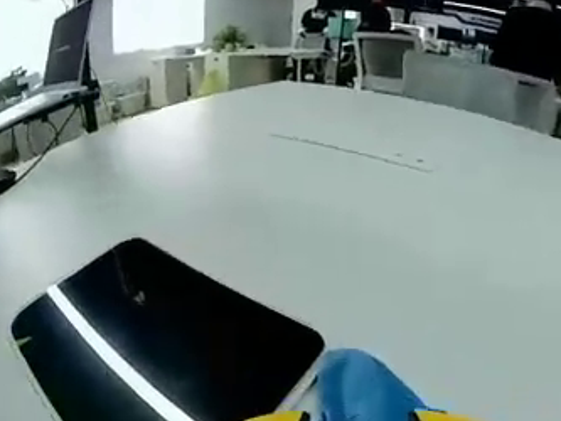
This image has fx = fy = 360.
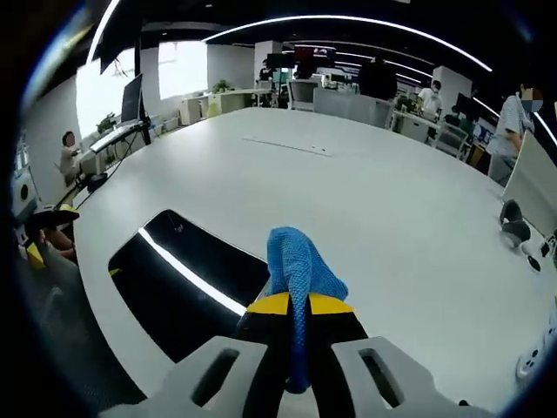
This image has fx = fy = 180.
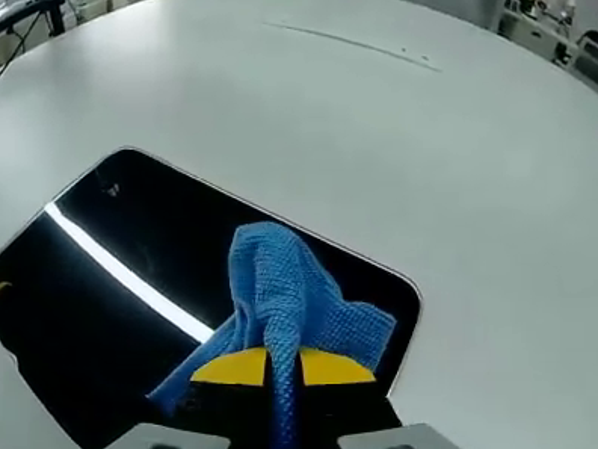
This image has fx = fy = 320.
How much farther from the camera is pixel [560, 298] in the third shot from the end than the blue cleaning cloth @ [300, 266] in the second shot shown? 112 mm.
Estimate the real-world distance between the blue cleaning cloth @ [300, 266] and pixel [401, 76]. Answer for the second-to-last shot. 6792 mm.
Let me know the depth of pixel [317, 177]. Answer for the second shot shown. 366 mm.
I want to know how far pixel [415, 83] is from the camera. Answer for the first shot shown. 1086 mm.
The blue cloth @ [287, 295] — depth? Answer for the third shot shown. 117 mm.
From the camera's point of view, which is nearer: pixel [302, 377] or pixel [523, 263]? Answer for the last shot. Pixel [302, 377].
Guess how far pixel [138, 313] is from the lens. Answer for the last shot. 132 mm.
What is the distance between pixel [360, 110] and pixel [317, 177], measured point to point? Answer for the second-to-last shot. 1004 mm.
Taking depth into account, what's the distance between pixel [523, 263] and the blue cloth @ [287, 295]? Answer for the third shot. 165 mm.
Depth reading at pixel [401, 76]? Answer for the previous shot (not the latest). 3822 mm.
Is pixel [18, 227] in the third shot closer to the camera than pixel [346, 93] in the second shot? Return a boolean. True
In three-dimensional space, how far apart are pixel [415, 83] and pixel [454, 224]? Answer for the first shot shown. 911 mm.
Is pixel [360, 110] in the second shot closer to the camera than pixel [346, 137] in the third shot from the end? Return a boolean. False
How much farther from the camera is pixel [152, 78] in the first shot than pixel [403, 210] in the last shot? 4282 mm.
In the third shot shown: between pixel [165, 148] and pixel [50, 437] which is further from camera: Pixel [165, 148].
